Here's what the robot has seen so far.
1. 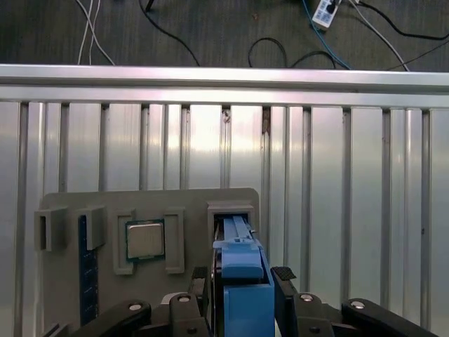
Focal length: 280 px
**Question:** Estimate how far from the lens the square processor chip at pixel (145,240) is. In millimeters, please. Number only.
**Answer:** 253

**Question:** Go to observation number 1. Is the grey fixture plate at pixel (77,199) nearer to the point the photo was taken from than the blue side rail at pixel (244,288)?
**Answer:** No.

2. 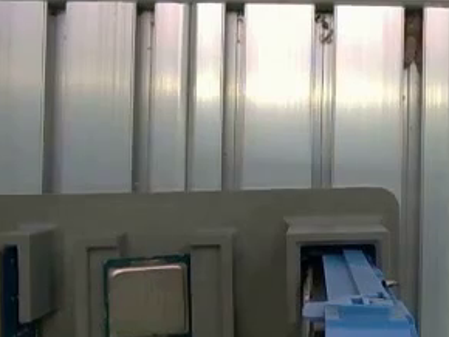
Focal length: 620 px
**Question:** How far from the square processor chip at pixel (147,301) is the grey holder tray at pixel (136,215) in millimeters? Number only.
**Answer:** 37

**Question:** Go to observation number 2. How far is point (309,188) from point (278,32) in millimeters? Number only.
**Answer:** 71

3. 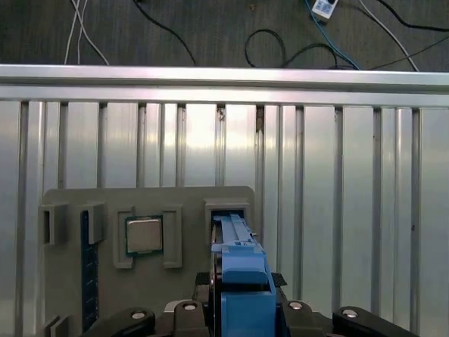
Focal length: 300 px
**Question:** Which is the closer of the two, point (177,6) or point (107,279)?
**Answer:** point (107,279)

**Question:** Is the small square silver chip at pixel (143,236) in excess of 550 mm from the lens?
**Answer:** No.

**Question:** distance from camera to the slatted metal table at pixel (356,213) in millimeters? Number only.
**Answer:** 306

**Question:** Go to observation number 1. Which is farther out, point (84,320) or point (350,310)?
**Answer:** point (84,320)

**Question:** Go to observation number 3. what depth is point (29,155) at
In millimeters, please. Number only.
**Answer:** 299

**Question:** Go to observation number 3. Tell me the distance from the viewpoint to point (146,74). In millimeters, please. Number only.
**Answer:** 303

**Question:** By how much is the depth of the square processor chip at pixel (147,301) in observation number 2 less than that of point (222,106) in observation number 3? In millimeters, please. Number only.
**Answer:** 48

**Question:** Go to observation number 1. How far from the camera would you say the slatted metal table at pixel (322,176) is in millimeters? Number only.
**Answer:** 274

